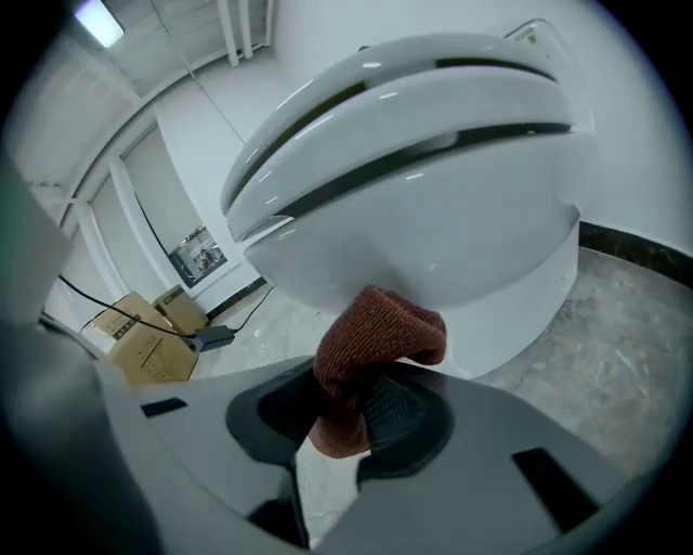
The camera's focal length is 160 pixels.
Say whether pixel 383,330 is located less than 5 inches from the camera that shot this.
Yes
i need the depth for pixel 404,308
It's about 3.0 inches away.
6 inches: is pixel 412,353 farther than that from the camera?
No
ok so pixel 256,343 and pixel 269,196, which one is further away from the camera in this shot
Pixel 256,343 is the more distant one.
